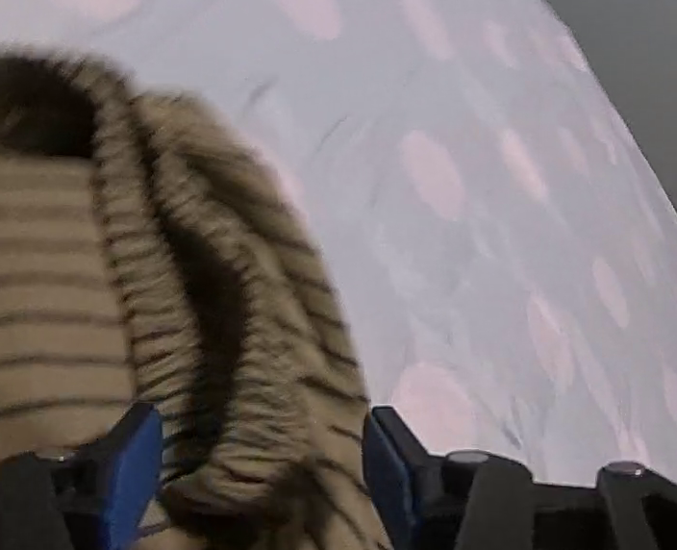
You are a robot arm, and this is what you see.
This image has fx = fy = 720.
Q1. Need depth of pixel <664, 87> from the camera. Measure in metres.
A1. 1.577 metres

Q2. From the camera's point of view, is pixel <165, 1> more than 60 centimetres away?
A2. no

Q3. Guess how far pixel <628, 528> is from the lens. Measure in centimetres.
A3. 7.7 centimetres

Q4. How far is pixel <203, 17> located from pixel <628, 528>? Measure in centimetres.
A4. 31.8 centimetres

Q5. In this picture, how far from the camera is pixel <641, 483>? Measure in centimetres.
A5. 8.8 centimetres

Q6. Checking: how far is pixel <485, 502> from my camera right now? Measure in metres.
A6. 0.086 metres

